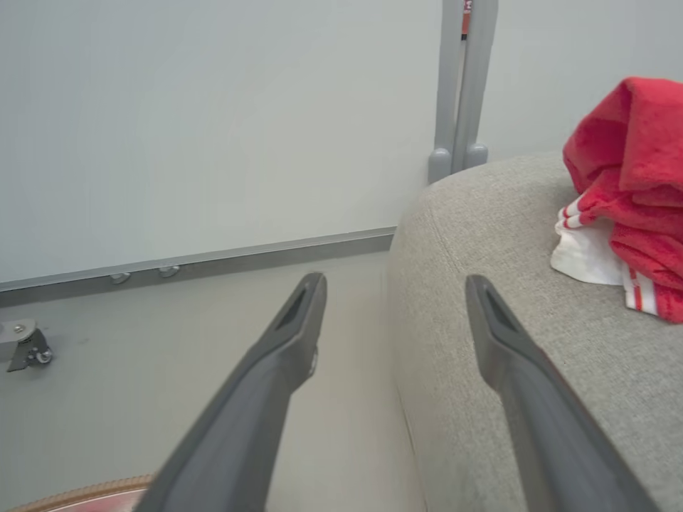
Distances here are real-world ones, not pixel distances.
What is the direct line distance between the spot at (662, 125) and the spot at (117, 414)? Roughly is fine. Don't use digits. six hundred ninety millimetres
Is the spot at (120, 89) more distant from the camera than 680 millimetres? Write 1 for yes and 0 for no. 0
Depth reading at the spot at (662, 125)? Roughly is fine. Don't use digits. one hundred fifty-two millimetres
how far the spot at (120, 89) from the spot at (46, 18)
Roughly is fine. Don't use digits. one hundred one millimetres
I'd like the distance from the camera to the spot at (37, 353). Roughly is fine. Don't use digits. six hundred two millimetres
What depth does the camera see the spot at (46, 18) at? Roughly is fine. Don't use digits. four hundred thirty-one millimetres
